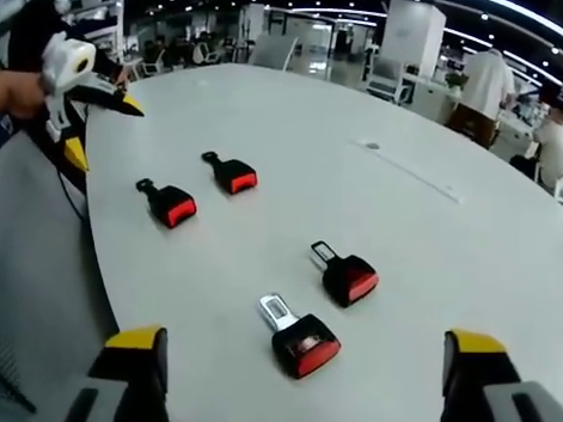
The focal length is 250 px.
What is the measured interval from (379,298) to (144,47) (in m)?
6.37

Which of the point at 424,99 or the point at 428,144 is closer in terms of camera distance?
the point at 428,144

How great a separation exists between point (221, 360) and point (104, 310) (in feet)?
0.51

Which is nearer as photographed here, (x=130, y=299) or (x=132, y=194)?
(x=130, y=299)

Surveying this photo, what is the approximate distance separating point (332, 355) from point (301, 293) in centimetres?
8.0

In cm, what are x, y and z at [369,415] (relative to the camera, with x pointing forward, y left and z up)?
(15.5, -7.4, -17.6)

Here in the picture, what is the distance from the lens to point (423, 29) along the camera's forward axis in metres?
3.38

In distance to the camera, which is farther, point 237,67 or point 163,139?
point 237,67

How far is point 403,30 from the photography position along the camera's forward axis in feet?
12.22

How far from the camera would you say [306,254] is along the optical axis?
0.986 feet

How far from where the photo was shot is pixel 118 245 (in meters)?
0.29

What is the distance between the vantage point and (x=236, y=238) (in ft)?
1.03

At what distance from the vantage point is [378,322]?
23.1 centimetres

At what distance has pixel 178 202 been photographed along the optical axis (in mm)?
313

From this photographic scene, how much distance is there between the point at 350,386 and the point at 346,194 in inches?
11.54

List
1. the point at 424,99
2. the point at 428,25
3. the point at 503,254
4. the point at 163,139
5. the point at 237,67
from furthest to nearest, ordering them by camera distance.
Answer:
the point at 428,25 > the point at 424,99 > the point at 237,67 > the point at 163,139 > the point at 503,254

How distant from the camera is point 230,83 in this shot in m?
1.04

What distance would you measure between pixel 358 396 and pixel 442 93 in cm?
313.7

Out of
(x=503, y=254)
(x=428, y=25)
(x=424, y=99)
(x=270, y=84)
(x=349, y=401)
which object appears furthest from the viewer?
(x=428, y=25)

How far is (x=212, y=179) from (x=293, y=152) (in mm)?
181

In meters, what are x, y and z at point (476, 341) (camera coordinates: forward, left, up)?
(0.060, -0.068, -0.045)

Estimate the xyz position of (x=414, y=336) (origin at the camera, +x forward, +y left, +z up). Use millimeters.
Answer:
(215, -138, -131)

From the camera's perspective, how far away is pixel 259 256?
0.29 meters
